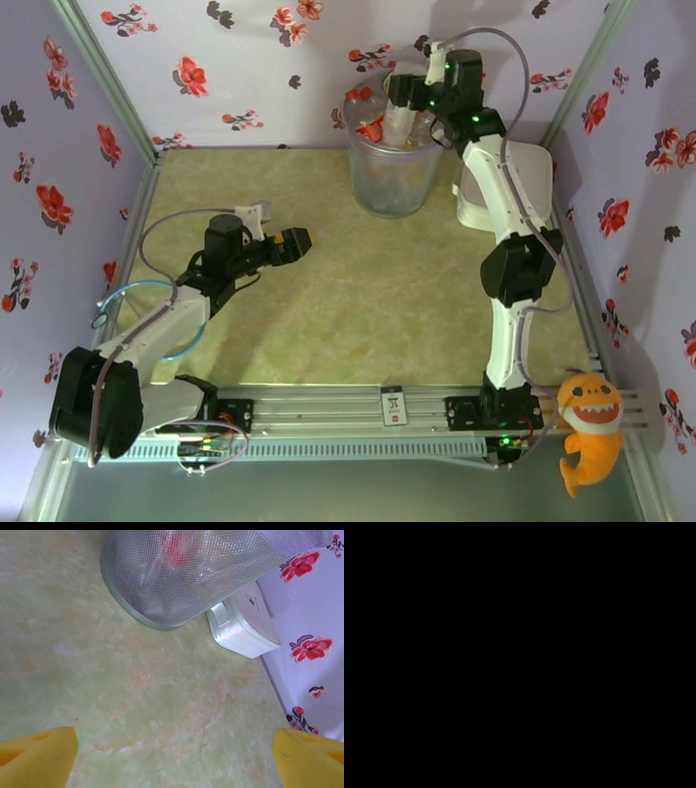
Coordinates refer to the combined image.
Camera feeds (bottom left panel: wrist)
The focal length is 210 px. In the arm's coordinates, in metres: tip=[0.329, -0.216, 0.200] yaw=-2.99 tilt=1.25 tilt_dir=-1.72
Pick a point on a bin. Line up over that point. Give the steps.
Bin: pixel (188, 578)
Where the gripper would land: (52, 768)
Offset right in the image ≈ 0.072 m
Offset up in the image ≈ 0.249 m
Image right, in the arm's axes = (cos(yaw), sin(yaw)) = (cos(-2.99), sin(-2.99)) = (-0.989, -0.151)
Image up, in the arm's axes = (-sin(yaw), cos(yaw)) = (0.151, -0.989)
Move = offset right × image right + offset up × image up = 0.072 × (-0.989, -0.151) + 0.249 × (0.151, -0.989) = (-0.034, -0.257) m
New position = tip + move = (0.329, -0.216) + (-0.034, -0.257) = (0.295, -0.473) m
Distance to move = √((-0.034)² + (-0.257)²) = 0.259 m
Lined up before moving (within 0.02 m)? 0.259 ≥ 0.02, so no
